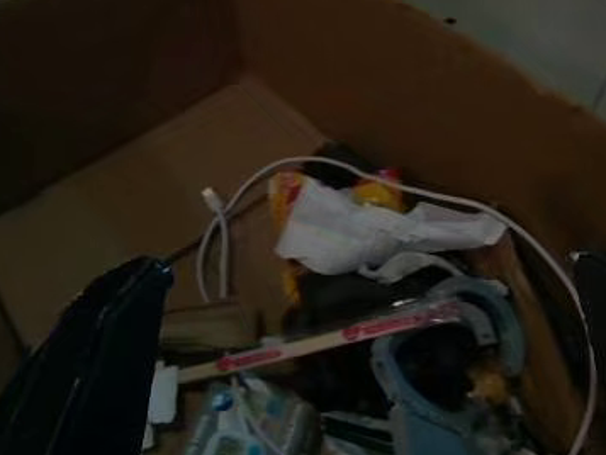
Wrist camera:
Q1. What's the distance from my viewpoint to pixel (279, 308)?
(a) 94 centimeters
(b) 48 centimeters
(c) 24 centimeters
A1. b

Q2. Distance between pixel (415, 236) and pixel (265, 2) please
(a) 3 centimeters
(b) 6 centimeters
(c) 12 centimeters
(d) 23 centimeters
A2. d

Q3. which one closer to camera, pixel (240, 50) or pixel (415, 236)?
(a) pixel (240, 50)
(b) pixel (415, 236)
A3. b

Q4. Would pixel (471, 213) be more than 70 centimeters from the camera in this shot?
(a) No
(b) Yes
A4. a

